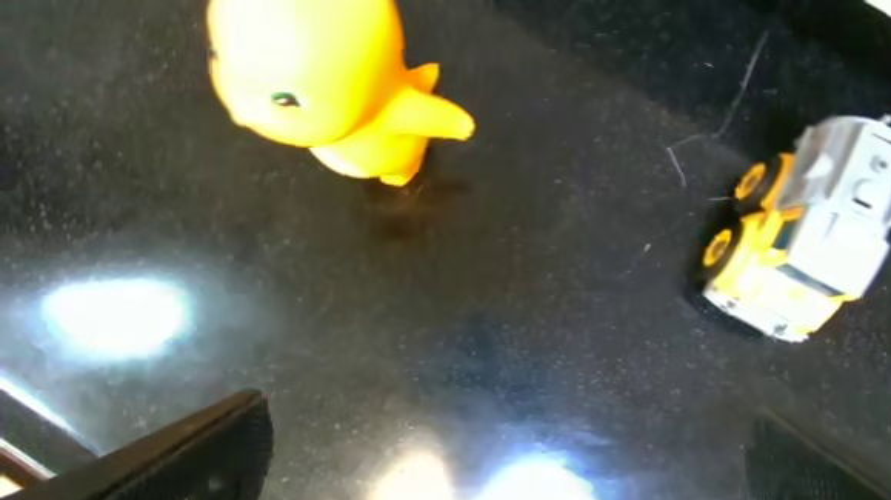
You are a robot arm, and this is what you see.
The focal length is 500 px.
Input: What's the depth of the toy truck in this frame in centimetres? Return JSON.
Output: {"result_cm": 22.2}
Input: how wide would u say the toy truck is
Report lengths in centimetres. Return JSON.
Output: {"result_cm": 8.3}
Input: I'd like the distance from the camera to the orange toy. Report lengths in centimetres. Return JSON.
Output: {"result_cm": 16.3}
